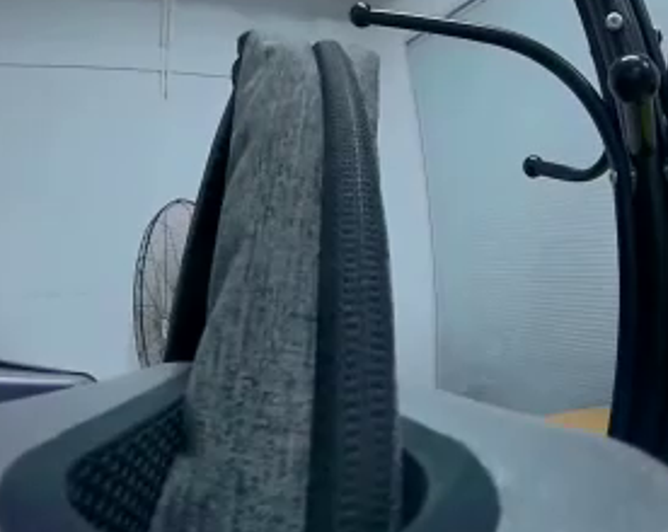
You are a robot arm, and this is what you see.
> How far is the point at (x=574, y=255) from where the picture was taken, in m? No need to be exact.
That's 1.37 meters.
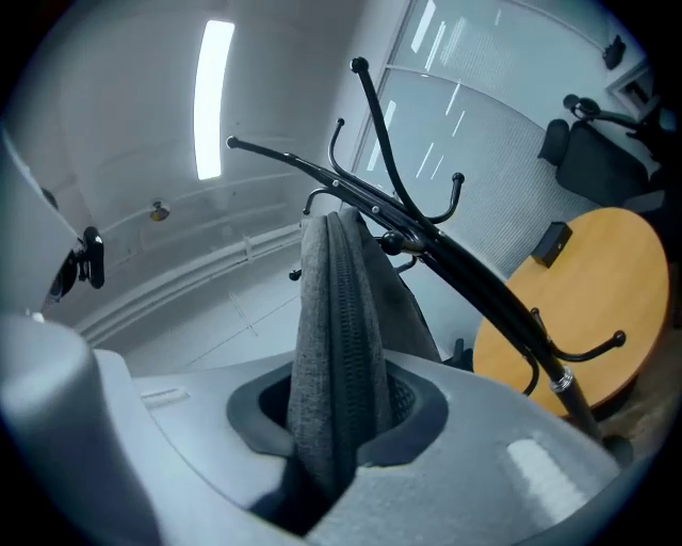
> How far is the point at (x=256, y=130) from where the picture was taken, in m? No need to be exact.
That's 1.35 meters.
